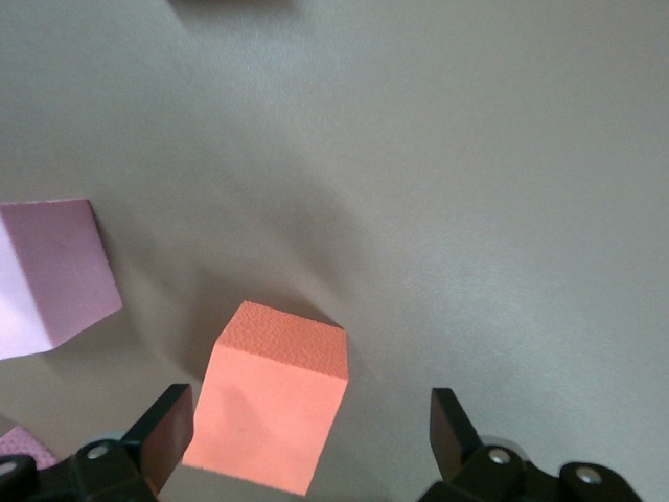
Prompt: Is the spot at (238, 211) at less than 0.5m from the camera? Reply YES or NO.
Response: YES

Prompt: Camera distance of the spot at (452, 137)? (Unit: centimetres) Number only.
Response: 21.3

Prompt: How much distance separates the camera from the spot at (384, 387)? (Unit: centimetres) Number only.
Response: 24.0

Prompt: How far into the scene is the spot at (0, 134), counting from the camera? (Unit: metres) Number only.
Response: 0.211

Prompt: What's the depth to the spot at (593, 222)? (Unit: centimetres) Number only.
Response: 22.2

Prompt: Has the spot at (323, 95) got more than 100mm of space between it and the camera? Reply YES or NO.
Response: YES

